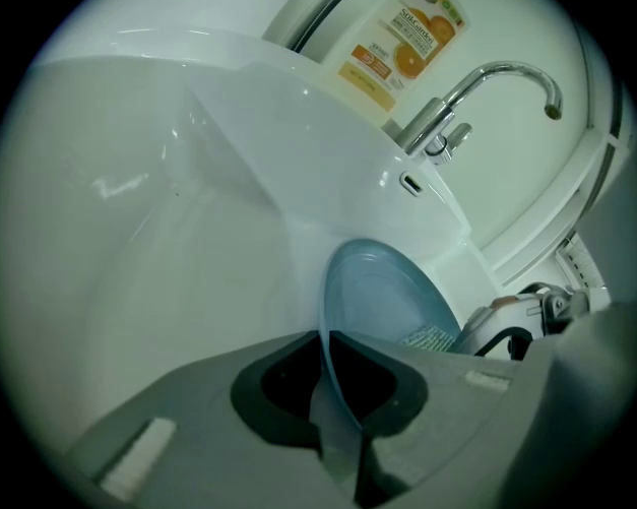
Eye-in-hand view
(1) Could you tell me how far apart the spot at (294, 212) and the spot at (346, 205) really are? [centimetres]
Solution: 6.4
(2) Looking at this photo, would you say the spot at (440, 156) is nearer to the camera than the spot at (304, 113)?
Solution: No.
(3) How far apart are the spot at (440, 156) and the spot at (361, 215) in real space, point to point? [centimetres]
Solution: 18.5
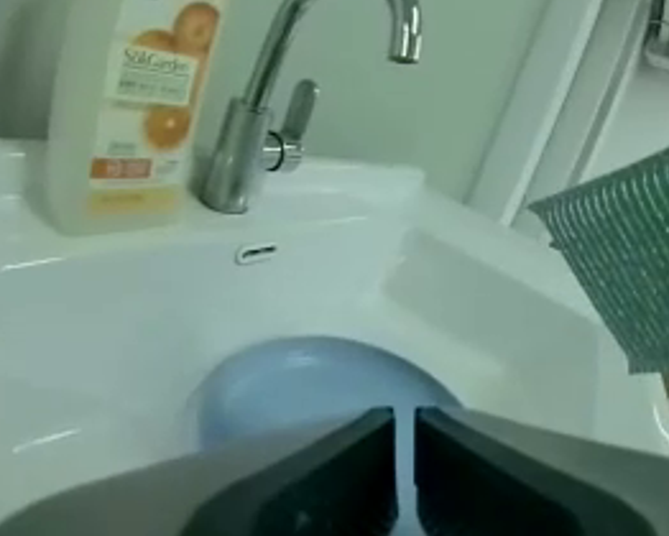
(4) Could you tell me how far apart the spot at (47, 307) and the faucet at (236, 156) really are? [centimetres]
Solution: 20.0
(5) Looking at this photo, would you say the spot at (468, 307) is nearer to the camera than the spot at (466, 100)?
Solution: Yes.
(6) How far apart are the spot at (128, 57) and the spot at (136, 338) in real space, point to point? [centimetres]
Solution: 20.2
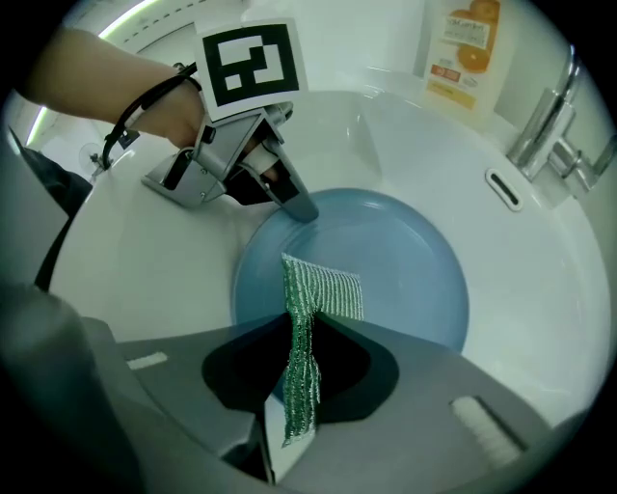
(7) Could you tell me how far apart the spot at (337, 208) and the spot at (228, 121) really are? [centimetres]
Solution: 14.3
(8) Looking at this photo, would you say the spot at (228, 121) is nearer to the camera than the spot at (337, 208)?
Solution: Yes.
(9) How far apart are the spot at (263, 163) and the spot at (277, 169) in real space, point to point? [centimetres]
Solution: 1.2
